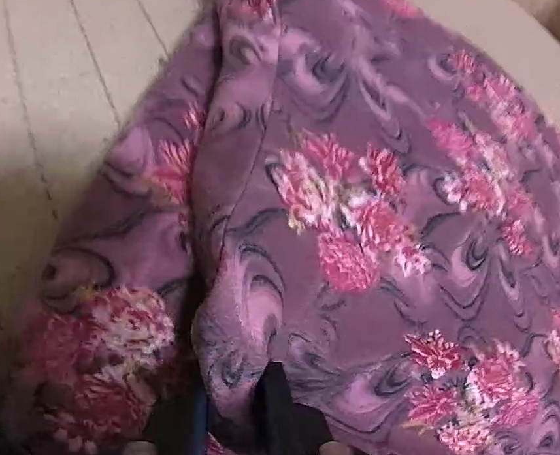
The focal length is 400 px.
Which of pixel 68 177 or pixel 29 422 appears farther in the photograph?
pixel 68 177

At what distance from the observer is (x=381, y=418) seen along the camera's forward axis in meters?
0.12

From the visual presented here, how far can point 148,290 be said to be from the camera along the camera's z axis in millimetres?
108

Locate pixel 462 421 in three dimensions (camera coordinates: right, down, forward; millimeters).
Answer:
(76, 75, 137)

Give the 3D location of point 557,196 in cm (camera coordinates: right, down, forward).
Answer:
(19.4, -2.6, 23.1)

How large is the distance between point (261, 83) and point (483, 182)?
0.406 ft

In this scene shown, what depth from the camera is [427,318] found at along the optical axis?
144 mm

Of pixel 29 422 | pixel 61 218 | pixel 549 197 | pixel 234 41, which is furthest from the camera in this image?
pixel 549 197

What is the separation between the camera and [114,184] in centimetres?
11.9

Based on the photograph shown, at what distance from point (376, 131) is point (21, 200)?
0.14 meters

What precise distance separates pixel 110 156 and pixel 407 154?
0.12 m

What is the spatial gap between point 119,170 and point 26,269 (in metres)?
0.04

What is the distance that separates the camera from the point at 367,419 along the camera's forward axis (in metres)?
0.12

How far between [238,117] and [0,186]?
87 mm

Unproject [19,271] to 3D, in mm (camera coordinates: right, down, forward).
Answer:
(-82, 13, 108)

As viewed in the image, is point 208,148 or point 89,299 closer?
point 89,299

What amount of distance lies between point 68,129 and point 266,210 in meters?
0.08

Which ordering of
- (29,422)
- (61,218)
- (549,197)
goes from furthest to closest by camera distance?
(549,197) > (61,218) > (29,422)

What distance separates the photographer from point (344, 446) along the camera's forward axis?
0.07 metres

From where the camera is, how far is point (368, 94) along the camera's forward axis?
0.560 feet

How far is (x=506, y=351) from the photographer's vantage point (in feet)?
0.52

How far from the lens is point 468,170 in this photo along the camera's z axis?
0.19 meters

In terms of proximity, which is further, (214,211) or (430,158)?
(430,158)
